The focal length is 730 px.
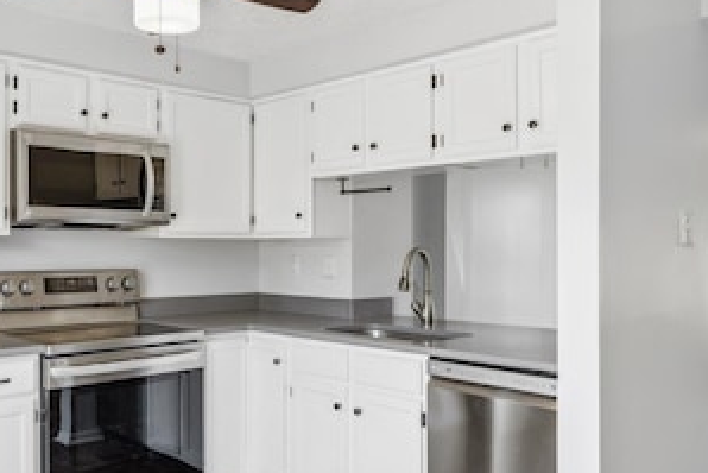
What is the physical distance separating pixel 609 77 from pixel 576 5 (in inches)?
9.3

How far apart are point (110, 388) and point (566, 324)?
71.7 inches

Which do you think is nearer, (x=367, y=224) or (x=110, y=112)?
(x=110, y=112)

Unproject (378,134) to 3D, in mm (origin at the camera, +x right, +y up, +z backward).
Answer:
(94, 465, -3502)

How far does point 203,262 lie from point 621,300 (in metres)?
2.44

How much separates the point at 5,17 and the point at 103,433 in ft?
6.05

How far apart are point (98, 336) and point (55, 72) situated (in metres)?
1.21

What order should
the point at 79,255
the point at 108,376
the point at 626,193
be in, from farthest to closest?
the point at 79,255
the point at 108,376
the point at 626,193

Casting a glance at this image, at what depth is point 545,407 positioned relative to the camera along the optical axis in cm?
258

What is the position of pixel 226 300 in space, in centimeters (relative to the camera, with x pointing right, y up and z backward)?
(-77, -39, -429)

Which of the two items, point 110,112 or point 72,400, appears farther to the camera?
point 110,112

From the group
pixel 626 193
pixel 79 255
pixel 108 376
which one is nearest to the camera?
pixel 626 193

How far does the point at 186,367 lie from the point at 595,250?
183cm

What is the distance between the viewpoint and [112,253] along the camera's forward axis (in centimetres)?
371

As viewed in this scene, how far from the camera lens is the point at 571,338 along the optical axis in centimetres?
236

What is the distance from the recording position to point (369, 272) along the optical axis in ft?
13.5

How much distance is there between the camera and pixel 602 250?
232cm

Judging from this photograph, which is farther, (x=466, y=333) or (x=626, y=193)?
(x=466, y=333)

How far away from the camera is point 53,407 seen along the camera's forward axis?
9.11 feet

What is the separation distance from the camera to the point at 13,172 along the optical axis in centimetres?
301

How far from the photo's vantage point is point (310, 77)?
383 cm

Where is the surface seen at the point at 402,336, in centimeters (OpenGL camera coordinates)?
(21, -48, -355)

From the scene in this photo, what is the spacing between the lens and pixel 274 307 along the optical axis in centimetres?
441
